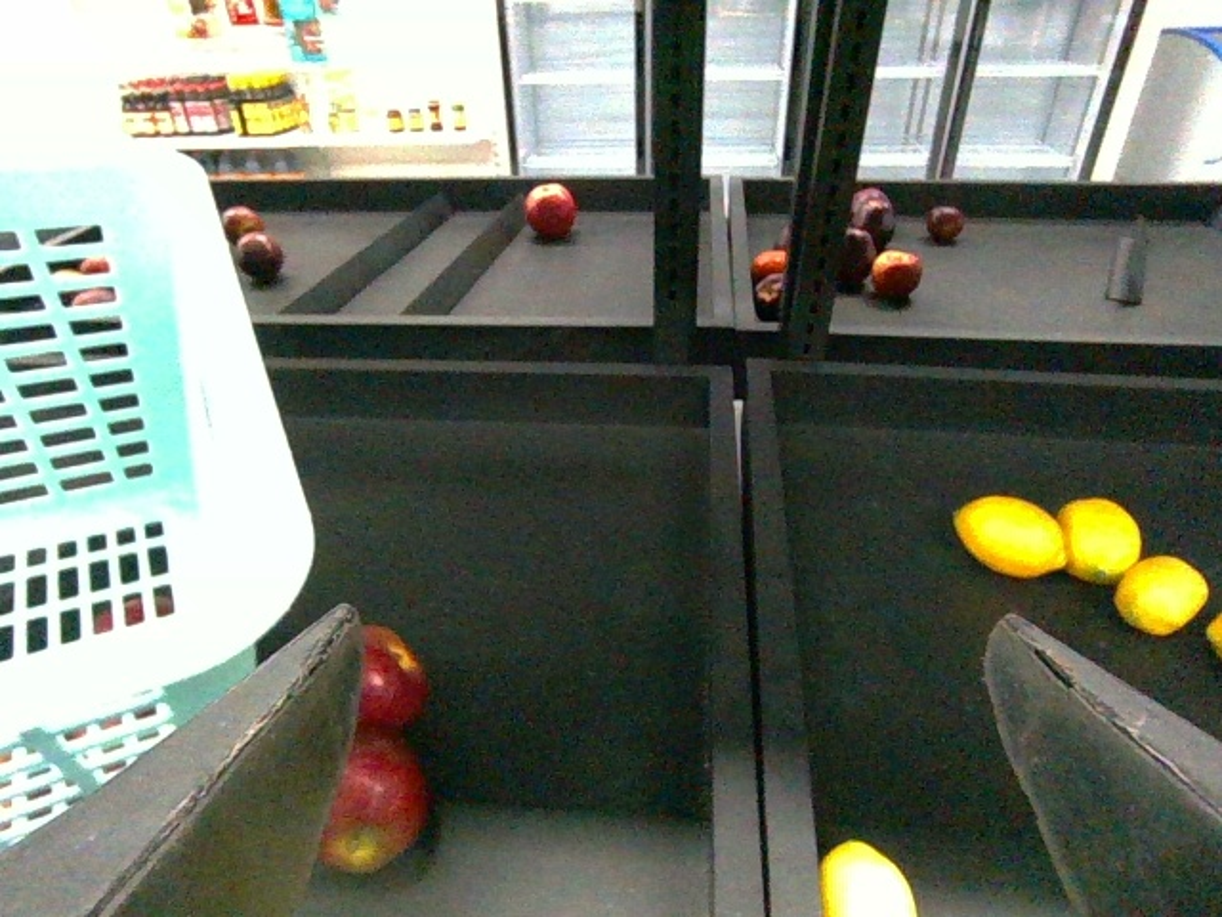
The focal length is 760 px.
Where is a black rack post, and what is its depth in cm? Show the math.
Pixel: (842, 65)
Edge pixels: (796, 172), (855, 181)
Size in the image = sqrt((855 - 796)**2 + (181 - 172)**2) = 60 px
Physical size ~ 6.1 cm
Distance = focal length * physical size / size in the image = 760 * 6.1 / 60 = 77.3 cm
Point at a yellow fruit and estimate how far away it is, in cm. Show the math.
Pixel: (1007, 533)
Edge pixels: (998, 571), (1022, 499)
Size in the image = sqrt((1022 - 998)**2 + (571 - 499)**2) = 76 px
Physical size ~ 7.1 cm
Distance = focal length * physical size / size in the image = 760 * 7.1 / 76 = 71.0 cm
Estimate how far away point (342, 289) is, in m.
1.225
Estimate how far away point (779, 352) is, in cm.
90.9
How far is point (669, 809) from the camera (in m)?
0.497
